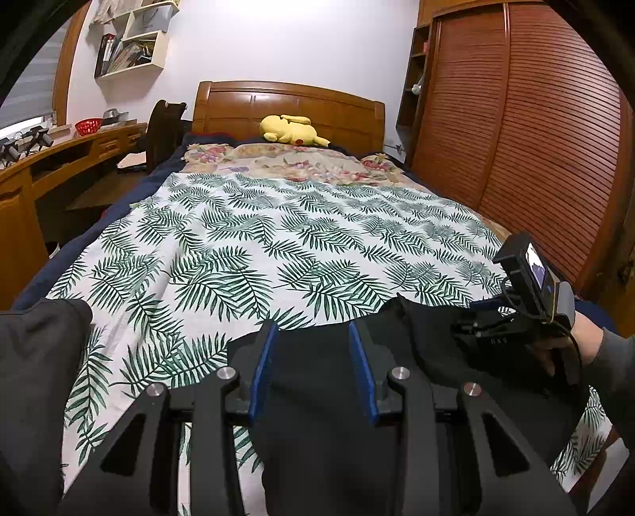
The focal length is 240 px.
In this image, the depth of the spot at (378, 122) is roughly 1.686 meters.
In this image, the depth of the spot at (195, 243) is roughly 0.441 meters.
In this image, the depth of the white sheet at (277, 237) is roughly 0.520 meters.
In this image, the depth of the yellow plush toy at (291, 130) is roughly 1.398 meters.
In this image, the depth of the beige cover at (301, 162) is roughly 1.275 meters.
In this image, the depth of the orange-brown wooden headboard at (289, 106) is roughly 1.474 meters.
